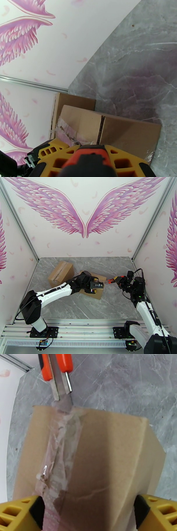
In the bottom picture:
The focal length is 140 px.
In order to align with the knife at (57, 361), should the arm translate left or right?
left
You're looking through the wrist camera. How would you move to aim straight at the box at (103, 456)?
0.6 centimeters right, 2.9 centimeters up
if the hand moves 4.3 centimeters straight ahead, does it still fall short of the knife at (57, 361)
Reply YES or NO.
YES
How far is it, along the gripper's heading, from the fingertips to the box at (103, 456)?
1.6 centimeters
